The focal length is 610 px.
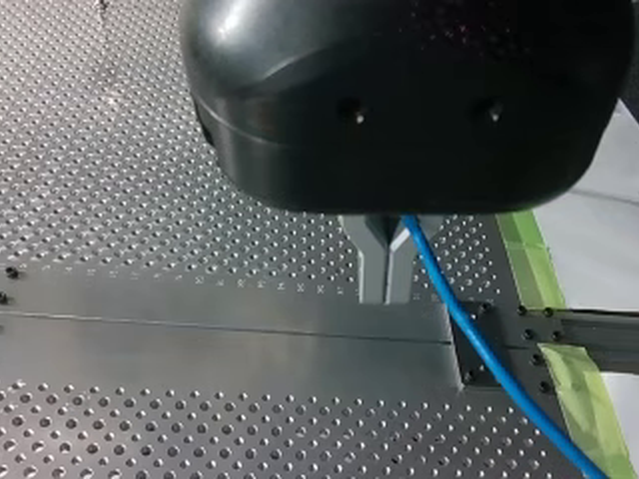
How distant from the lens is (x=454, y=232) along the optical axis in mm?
692

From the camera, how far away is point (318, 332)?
571 millimetres

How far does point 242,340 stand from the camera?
55.4cm

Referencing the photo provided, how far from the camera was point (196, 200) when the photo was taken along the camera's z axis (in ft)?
2.198

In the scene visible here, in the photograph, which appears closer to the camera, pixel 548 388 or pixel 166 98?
pixel 548 388

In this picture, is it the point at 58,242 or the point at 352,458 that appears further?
the point at 58,242

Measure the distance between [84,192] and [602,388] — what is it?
1.829ft

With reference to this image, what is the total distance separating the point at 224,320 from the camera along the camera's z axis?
567mm

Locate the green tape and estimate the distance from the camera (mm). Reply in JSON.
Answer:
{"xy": [528, 260], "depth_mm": 678}

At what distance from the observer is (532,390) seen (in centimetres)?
56.0

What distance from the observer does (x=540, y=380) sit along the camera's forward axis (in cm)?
56.8

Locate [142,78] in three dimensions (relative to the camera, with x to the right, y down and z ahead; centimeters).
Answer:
(-23.0, -21.0, 81.0)

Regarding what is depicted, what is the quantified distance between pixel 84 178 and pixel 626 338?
1.973 feet

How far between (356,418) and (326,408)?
1.06 inches

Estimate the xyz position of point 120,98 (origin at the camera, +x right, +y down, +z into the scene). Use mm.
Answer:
(-247, -175, 774)

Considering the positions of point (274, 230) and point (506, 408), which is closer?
point (506, 408)

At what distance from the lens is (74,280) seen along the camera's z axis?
0.575m

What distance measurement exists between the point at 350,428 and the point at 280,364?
0.085 metres
